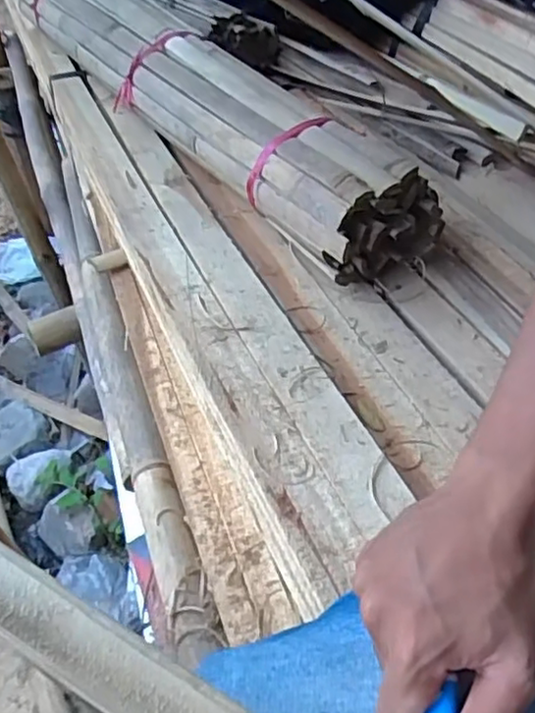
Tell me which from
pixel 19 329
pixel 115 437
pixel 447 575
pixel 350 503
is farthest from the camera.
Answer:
pixel 19 329

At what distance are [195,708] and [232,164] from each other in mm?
566

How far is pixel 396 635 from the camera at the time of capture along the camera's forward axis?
0.278 meters

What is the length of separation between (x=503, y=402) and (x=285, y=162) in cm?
42.1

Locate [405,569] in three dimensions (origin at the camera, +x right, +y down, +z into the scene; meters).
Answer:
(0.062, 0.095, 0.296)

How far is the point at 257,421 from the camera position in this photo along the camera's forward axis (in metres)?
0.541

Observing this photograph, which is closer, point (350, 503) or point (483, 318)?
point (350, 503)

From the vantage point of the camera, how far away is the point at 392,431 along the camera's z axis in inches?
21.62

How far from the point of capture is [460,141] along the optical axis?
856mm

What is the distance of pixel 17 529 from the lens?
1.484 m

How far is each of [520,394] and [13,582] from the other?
262mm

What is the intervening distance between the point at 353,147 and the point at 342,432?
30.1 centimetres

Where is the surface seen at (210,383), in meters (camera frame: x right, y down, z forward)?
(-0.049, 0.023, 0.571)

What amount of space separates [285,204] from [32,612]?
1.504 ft

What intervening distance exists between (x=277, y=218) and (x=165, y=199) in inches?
6.42

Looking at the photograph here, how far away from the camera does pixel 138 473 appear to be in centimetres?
69.4

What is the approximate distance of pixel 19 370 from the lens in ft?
5.672

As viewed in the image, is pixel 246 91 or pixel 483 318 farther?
pixel 246 91

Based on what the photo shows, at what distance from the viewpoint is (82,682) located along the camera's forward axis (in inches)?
11.70

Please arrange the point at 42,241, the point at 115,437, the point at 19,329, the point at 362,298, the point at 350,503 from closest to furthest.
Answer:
1. the point at 350,503
2. the point at 362,298
3. the point at 115,437
4. the point at 42,241
5. the point at 19,329

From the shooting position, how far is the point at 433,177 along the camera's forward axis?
844mm

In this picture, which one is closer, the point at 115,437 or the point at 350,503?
the point at 350,503

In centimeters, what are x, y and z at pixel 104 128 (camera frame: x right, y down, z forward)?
(-23.3, -32.6, 92.4)
